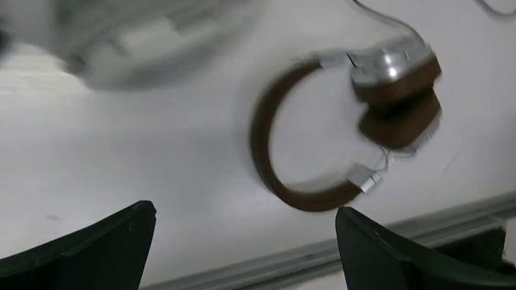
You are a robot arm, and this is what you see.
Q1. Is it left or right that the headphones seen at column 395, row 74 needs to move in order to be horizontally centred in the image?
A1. Left

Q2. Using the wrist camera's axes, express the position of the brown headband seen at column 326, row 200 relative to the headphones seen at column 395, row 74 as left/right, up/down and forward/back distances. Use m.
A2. Left 0.053 m, then down 0.118 m, then forward 0.052 m

